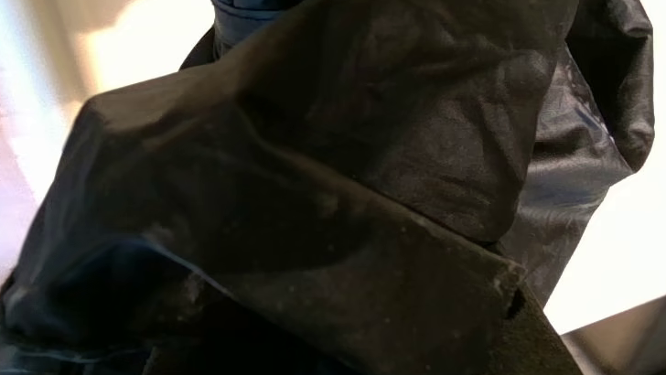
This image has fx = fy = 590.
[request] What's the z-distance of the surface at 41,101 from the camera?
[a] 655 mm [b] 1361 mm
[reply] a
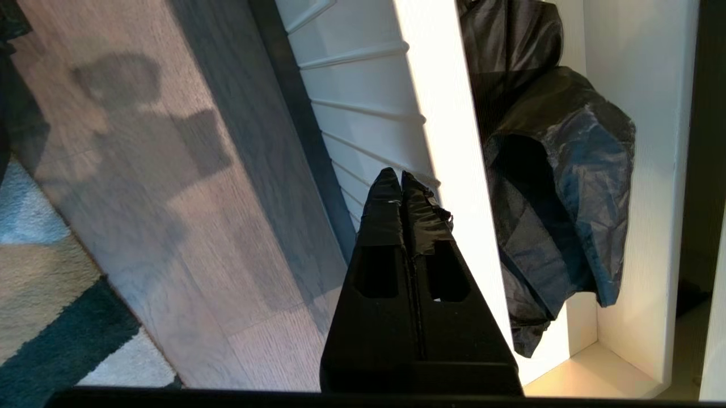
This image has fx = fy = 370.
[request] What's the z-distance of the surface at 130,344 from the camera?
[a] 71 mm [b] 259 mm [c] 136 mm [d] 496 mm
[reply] d
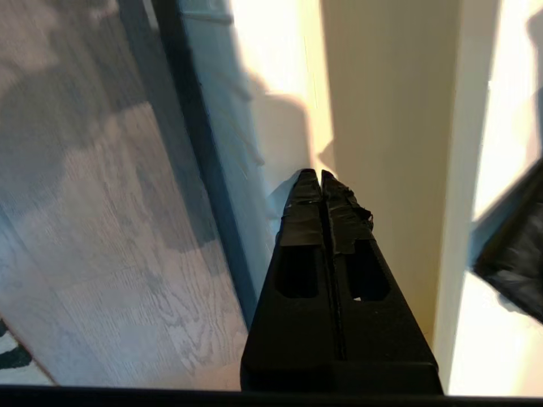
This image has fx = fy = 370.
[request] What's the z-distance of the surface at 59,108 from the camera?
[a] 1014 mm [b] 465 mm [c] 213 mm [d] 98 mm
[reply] b
